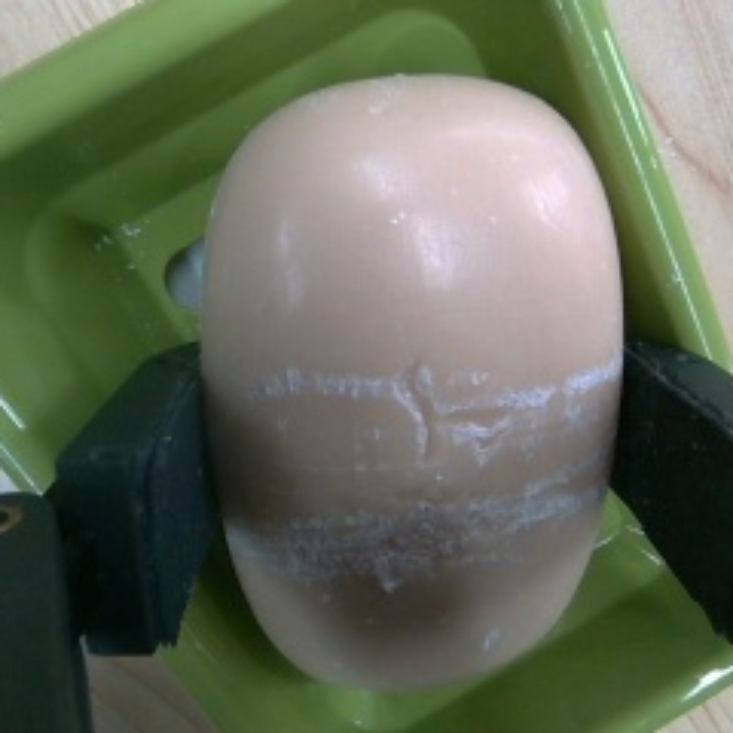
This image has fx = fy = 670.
Need the farther of the green plastic dish and the tan soap bar from the camera. Use a full sentence.
Looking at the green plastic dish and the tan soap bar, the one further back is the green plastic dish.
Compute the real length of the tan soap bar. Use a full sentence.
The longest visible dimension of the tan soap bar is 7.6 cm.
Ignore everything else; how wide is the tan soap bar? Use a full sentence.
The tan soap bar has a width of 5.1 cm.
